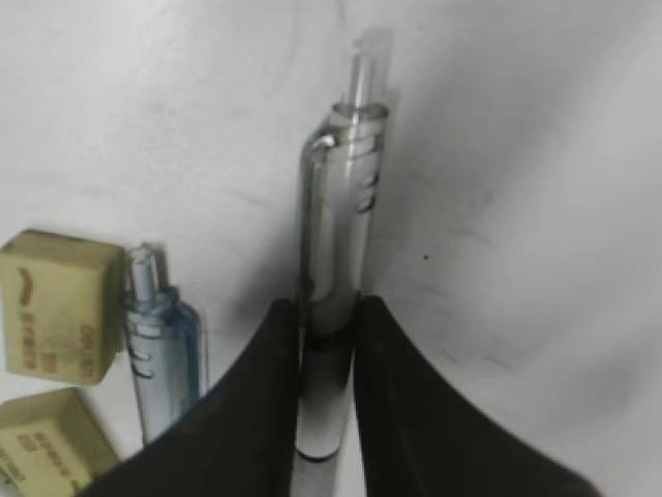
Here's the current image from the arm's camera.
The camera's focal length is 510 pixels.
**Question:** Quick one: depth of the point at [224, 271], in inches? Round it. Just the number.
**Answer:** 5

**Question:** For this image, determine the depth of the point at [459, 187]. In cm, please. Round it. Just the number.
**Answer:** 11

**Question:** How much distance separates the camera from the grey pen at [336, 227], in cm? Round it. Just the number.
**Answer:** 10

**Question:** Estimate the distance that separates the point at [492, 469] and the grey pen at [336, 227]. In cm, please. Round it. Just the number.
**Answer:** 5

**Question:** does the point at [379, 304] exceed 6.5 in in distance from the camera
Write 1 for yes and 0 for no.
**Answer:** 0

